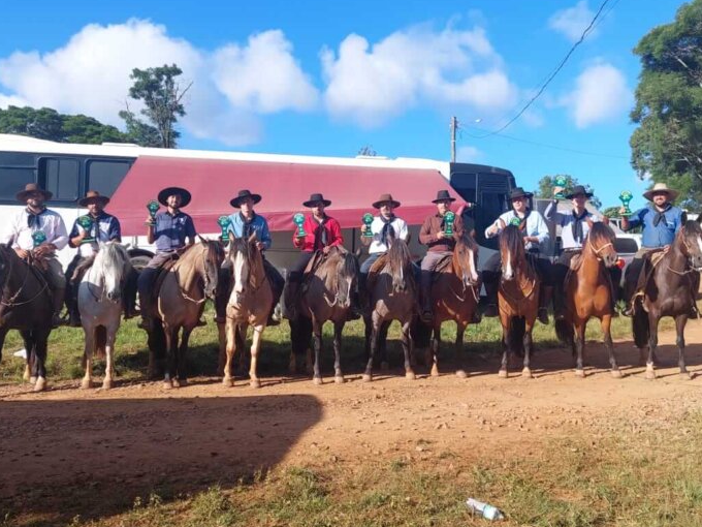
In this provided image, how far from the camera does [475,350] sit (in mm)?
11396

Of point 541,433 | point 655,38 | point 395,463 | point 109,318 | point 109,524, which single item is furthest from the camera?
point 655,38

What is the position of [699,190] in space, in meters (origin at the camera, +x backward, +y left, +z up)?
(-33.10, -20.53, 4.29)

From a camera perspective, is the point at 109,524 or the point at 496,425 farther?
the point at 496,425

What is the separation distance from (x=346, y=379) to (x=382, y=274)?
173cm

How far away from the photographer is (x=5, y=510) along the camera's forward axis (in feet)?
13.0

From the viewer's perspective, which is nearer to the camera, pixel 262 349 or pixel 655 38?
pixel 262 349

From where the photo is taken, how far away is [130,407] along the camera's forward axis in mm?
6957

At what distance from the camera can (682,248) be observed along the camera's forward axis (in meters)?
8.41

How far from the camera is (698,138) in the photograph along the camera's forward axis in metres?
30.1

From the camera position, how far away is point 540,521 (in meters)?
3.69

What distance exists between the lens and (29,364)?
8650mm

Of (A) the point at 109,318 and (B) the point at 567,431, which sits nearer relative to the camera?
(B) the point at 567,431

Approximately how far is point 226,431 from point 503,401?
3.47m

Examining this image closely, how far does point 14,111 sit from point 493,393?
43.2 metres

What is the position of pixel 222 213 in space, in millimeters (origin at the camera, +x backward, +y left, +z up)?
(-13625, 3087, 1202)

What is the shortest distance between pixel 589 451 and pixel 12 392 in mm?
7428

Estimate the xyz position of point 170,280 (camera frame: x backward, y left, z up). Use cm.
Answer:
(-839, 266, -25)

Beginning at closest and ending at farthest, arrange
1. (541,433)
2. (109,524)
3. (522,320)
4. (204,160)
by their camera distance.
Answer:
(109,524), (541,433), (522,320), (204,160)

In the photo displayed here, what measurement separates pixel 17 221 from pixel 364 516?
7.29 metres

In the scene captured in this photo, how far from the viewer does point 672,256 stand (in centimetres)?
856

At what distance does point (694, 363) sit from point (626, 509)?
7347mm

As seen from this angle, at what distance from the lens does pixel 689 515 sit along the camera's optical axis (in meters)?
3.75
